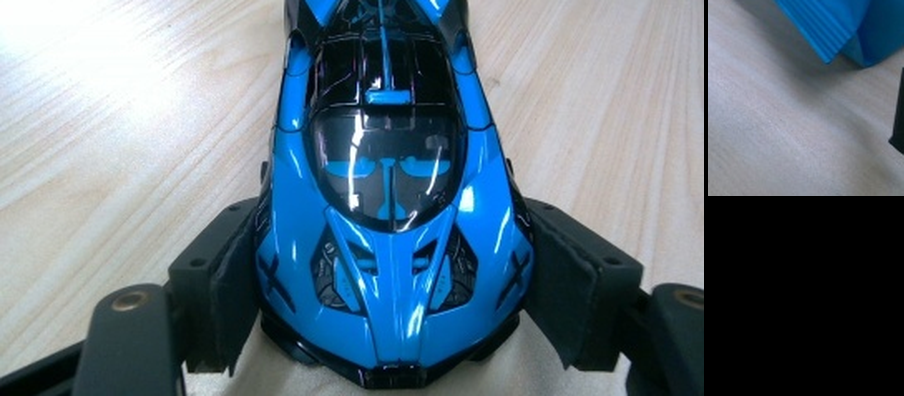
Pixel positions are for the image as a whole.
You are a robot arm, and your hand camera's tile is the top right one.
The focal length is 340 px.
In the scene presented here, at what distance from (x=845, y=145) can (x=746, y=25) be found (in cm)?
5.9

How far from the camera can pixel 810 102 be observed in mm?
127

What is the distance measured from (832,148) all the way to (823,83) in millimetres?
24

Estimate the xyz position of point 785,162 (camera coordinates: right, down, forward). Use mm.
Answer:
(-7, 21, 118)

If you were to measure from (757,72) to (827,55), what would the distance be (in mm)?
36

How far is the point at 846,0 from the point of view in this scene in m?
0.10

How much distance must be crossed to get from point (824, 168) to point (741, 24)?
0.06 metres

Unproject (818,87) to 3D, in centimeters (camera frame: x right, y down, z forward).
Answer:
(0.4, -0.4, 12.9)

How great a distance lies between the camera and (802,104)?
0.13 metres

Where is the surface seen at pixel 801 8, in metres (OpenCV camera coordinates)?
(-0.002, -0.028, 0.107)

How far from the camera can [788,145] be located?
0.12 metres

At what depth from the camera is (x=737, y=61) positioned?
12.8 centimetres

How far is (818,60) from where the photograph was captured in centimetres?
13.4

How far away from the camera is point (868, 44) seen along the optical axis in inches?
4.68

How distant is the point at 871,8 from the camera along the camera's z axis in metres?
0.10

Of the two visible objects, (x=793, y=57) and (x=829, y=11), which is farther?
(x=793, y=57)

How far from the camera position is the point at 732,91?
0.406 ft
